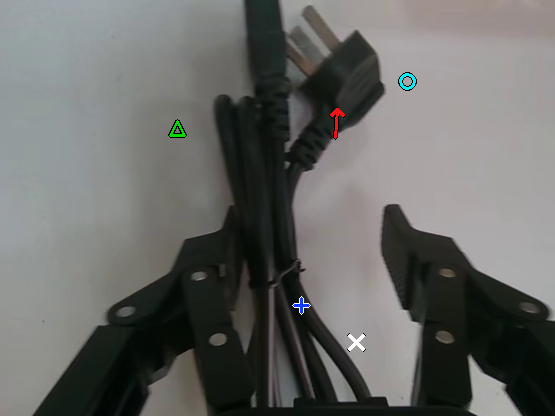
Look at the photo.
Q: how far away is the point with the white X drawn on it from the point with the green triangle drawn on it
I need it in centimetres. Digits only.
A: 11.3
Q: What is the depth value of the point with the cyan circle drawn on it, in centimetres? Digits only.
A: 19.2
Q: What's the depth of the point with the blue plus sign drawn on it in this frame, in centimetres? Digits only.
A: 15.2
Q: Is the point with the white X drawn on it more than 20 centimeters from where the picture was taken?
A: no
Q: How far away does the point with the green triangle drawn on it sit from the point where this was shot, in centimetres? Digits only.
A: 16.4
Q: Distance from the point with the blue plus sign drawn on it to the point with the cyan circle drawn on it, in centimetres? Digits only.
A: 11.6
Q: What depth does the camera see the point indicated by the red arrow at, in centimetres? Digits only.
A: 15.3
